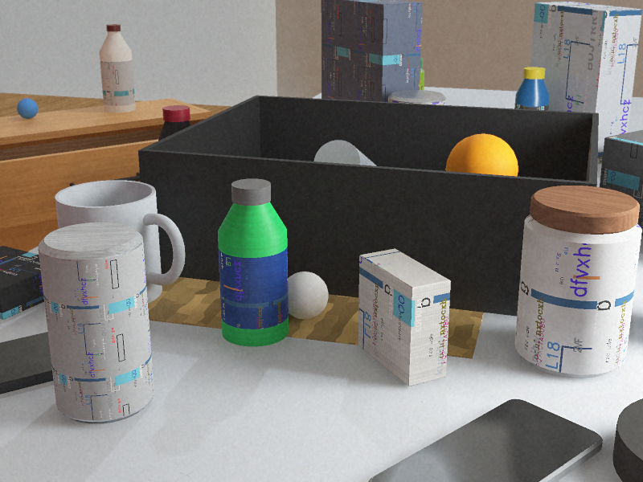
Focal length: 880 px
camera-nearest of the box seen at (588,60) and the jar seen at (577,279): jar
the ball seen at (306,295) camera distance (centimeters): 71.3
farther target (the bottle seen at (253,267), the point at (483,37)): point at (483,37)
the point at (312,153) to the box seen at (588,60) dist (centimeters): 42.6
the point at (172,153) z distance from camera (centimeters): 78.6
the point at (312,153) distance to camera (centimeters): 106.3
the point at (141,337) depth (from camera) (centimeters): 57.8
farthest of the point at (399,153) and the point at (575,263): point at (399,153)
